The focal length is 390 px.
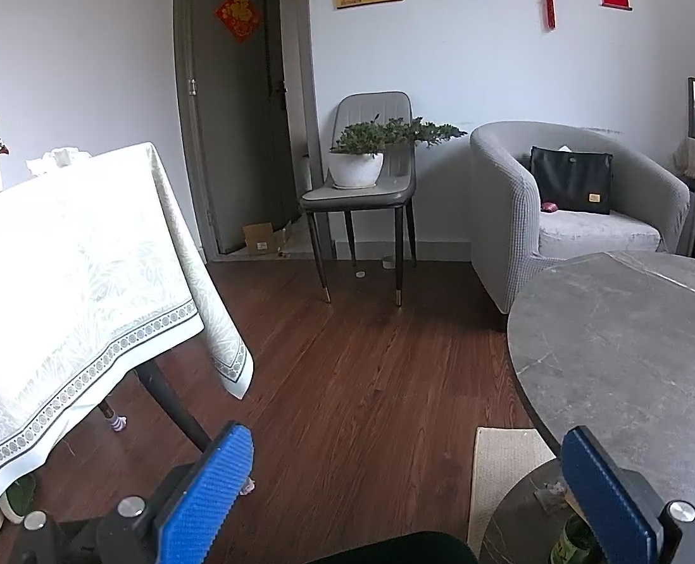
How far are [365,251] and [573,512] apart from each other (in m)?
1.613

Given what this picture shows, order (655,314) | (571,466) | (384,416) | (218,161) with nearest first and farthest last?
(571,466), (655,314), (384,416), (218,161)

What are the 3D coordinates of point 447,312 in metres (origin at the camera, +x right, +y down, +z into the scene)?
(0.360, 0.110, 1.377)

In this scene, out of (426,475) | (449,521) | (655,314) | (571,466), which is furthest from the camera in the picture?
(426,475)

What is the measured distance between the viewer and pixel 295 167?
112.77 inches

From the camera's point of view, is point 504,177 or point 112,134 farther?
point 112,134

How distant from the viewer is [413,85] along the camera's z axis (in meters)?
1.565

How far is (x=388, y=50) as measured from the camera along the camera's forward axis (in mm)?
1534

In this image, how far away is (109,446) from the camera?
932 millimetres

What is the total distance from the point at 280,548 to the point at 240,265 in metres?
1.765

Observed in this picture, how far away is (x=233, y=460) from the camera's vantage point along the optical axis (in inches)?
3.83

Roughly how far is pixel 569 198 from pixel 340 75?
115.8 cm

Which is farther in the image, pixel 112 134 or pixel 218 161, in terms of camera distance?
pixel 218 161

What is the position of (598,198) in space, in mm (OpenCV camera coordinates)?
(879, -321, 1160)

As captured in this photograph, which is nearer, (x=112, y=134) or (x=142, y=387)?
(x=142, y=387)

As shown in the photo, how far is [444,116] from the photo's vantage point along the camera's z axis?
1575mm

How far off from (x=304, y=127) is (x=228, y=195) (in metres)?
0.780

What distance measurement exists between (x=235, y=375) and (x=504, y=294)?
832 mm

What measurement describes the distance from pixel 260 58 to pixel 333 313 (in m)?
1.974

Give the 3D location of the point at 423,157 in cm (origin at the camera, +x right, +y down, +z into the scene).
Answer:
(33.0, -57.0, 167.7)

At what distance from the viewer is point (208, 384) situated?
3.871 ft

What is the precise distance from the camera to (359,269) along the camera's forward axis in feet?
6.178

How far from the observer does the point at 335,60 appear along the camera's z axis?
5.339ft
